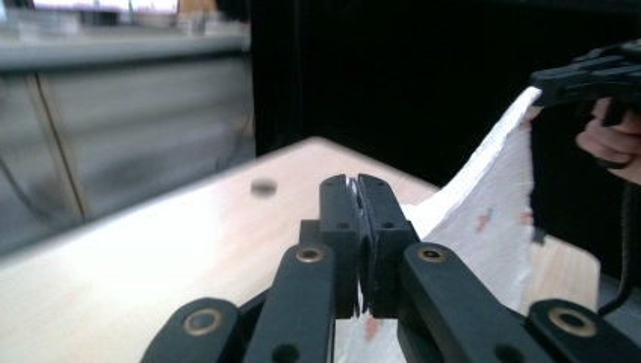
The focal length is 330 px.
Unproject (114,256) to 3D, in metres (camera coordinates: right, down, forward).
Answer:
(-0.270, 0.097, 0.426)

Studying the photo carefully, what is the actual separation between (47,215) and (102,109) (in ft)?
1.63

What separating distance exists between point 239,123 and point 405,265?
6.115ft

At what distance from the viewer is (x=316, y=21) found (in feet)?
4.13

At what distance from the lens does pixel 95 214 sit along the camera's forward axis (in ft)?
4.88

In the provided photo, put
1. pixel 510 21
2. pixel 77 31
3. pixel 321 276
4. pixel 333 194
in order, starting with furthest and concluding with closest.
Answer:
pixel 77 31
pixel 510 21
pixel 333 194
pixel 321 276

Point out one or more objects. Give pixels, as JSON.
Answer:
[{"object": "cloth", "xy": [484, 220]}]

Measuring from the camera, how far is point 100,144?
4.485 feet

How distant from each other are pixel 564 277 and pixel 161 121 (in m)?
1.56

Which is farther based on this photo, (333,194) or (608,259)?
(608,259)

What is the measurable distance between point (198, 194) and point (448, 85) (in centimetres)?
85.8

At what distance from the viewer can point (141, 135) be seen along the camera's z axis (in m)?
1.47

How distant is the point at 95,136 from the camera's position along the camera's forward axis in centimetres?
134.0

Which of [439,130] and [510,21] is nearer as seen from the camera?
[510,21]

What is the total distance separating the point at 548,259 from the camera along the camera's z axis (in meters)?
0.50

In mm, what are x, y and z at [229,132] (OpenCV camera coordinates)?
(-507, -273, 1813)

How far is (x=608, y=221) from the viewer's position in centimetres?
97.1

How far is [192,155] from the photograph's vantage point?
171.2 centimetres
